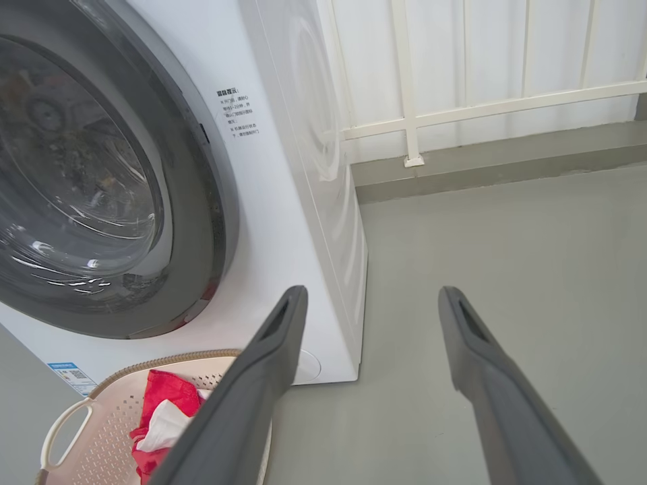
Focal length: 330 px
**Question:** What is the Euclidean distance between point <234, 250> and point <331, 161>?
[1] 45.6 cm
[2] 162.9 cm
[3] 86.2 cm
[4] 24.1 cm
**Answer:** 4

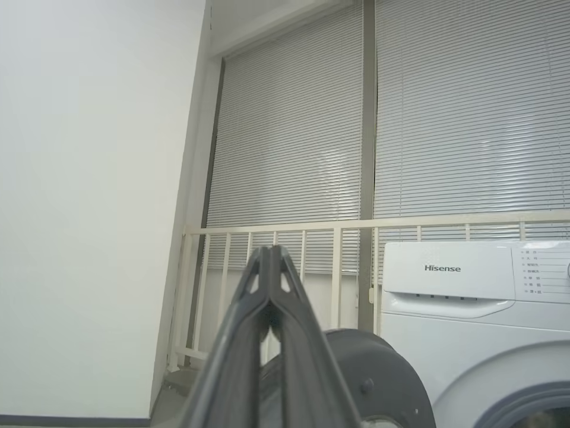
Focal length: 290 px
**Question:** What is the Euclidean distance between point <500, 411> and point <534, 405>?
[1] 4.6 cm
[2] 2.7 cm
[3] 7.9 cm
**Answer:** 1

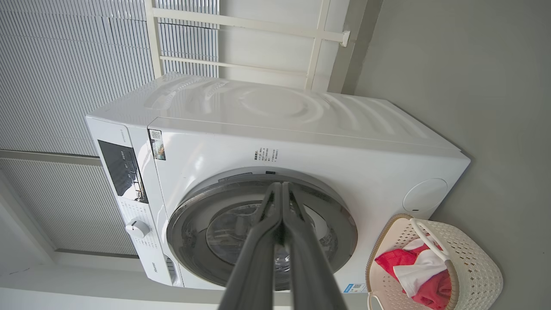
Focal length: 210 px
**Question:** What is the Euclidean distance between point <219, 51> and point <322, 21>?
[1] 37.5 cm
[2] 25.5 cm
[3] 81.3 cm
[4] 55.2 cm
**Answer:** 4

